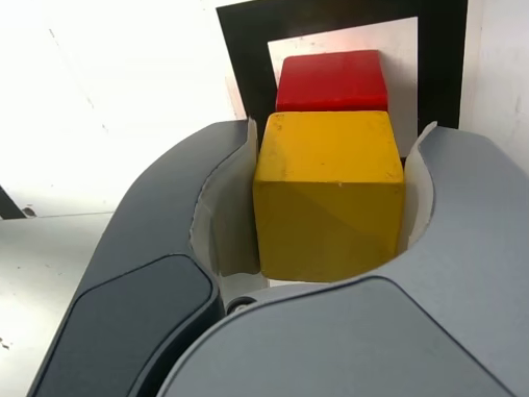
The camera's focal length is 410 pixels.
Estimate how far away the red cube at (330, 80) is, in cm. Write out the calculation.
True size ≈ 3.8 cm
Opposite edges: (280, 80), (383, 80)
Size in the image = 383 − 280 = 103 px
Distance = focal length × true size ÷ size in the image = 410 × 3.8 ÷ 103 = 15.1 cm
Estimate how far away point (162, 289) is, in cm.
6.9
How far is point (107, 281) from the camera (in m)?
0.072
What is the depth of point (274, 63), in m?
0.180
